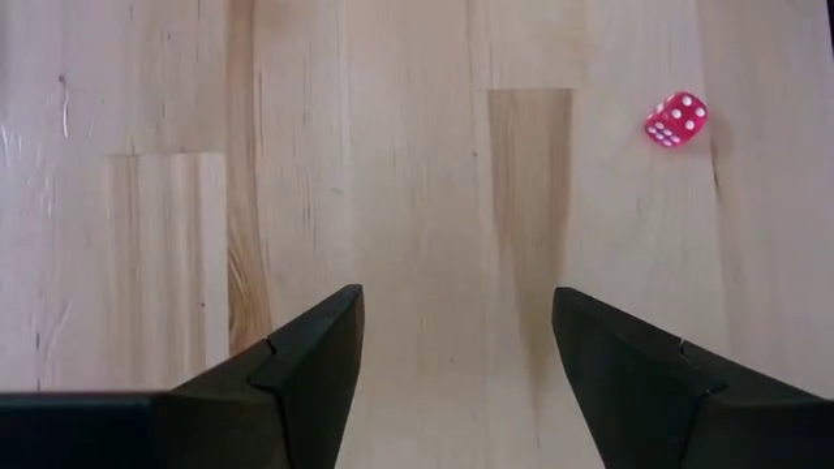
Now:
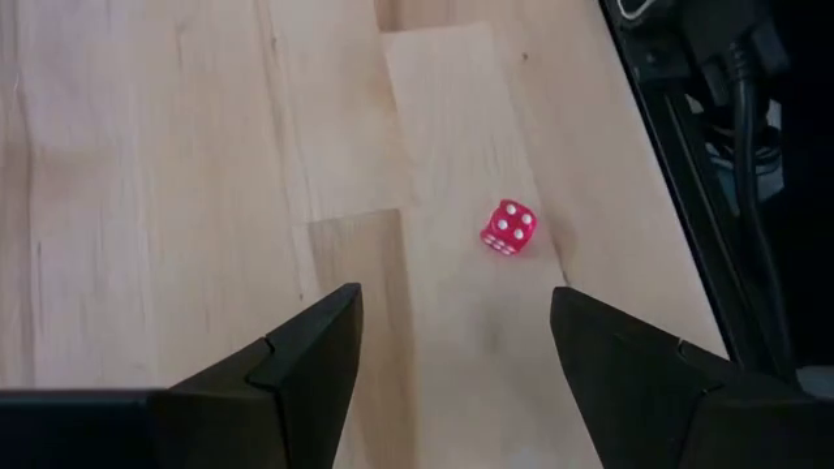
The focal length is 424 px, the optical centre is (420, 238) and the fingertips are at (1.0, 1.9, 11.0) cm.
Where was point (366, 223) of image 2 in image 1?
[541, 100]
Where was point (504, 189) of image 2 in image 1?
[676, 82]
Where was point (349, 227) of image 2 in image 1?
[525, 102]
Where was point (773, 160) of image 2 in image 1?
out of view
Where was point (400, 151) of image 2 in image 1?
[579, 33]
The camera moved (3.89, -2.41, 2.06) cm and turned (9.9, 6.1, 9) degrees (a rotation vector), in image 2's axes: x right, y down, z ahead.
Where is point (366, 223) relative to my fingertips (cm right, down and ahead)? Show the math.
Match in image 1: (541, 100)
Lens distortion: small
Without the rotation = (541, 100) rotated by (-9.9, -6.1, -9) degrees = (474, 167)
Shift in x = 474 - 366 = 108 px
Pixels from centre = 474 - 420 = 54 px
Depth = (focal length * move right - pixels from centre * move ahead) / shift = (424 * 3.89 - 54 * 2.06) / 108 = (1649.36 - 111.24) / 108 = 1538.12 / 108 = 14.2 cm
Right of the camera = (x - centre x) * depth / focal length = (366 - 420) * 14.2 / 424 = -1.8 cm
Down from the camera = (y - centre y) * depth / focal length = (223 - 238) * 14.2 / 424 = -0.5 cm
Offset = (right, down, depth) - fingertips = (-1.8, -0.5, 14.2) - (1.0, 1.9, 11.0) = (-2.8, -2.4, 3.2) cm
Would the fingertips close on that exact spot? no
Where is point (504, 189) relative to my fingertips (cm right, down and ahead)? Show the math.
Match in image 1: (676, 82)
Lens distortion: small
Without the rotation = (676, 82) rotated by (-9.9, -6.1, -9) degrees = (588, 136)
Shift in x = 588 - 504 = 84 px
Pixels from centre = 588 - 420 = 168 px
Depth = (focal length * move right - pixels from centre * move ahead) / shift = (424 * 3.89 - 168 * 2.06) / 84 = (1649.36 - 346.08) / 84 = 1303.28 / 84 = 15.5 cm
Right of the camera = (x - centre x) * depth / focal length = (504 - 420) * 15.5 / 424 = 3.1 cm
Down from the camera = (y - centre y) * depth / focal length = (189 - 238) * 15.5 / 424 = -1.8 cm
Offset = (right, down, depth) - fingertips = (3.1, -1.8, 15.5) - (1.0, 1.9, 11.0) = (2.1, -3.7, 4.5) cm
Would the fingertips close on that exact spot? no
